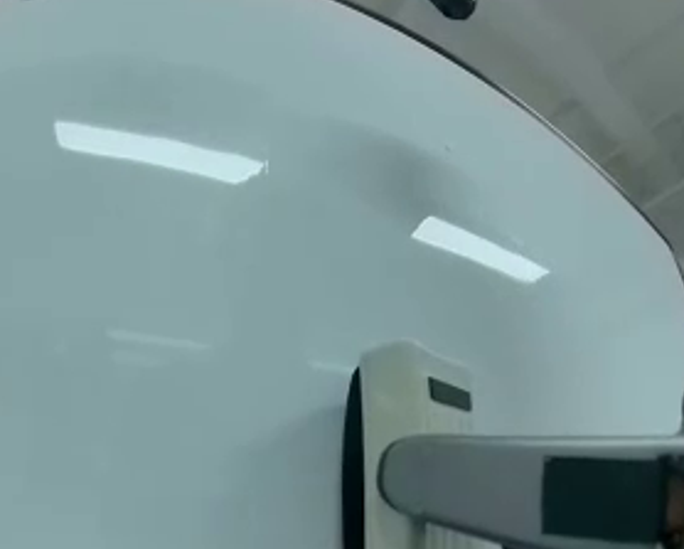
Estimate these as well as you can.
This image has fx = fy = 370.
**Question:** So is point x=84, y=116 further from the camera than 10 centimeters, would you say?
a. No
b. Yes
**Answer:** b

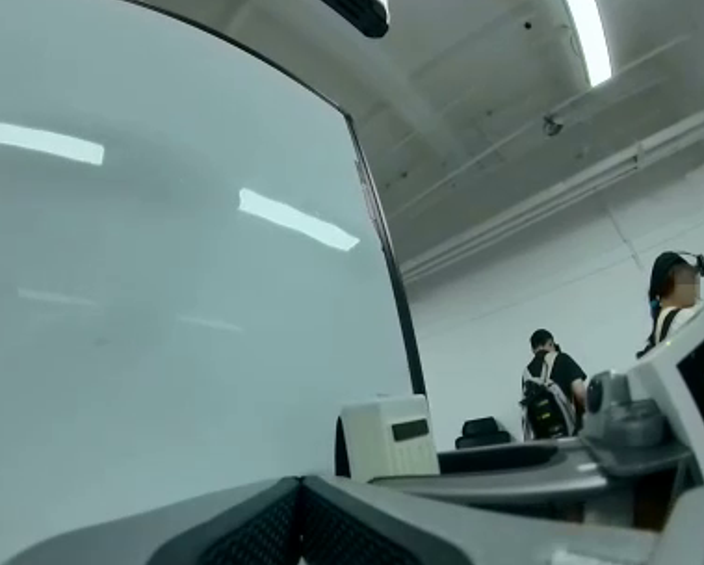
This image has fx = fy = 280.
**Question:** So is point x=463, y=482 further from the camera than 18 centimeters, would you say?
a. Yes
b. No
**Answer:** b

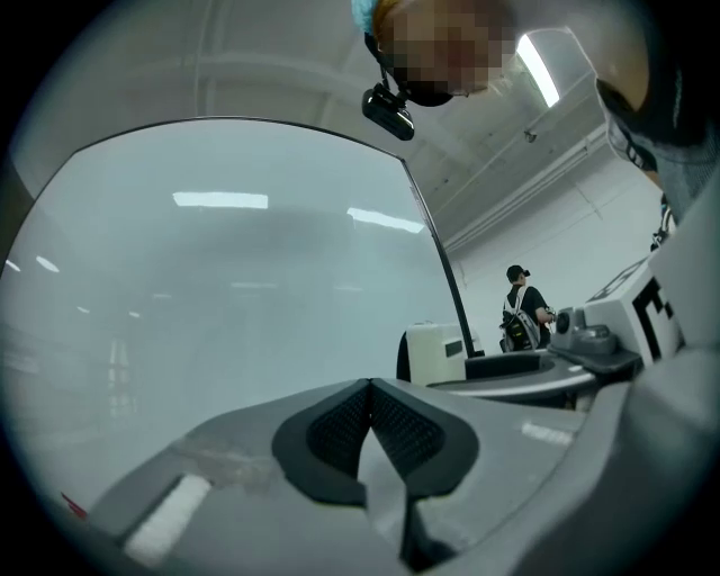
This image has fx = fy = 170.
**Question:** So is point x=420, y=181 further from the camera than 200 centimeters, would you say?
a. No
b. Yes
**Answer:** b

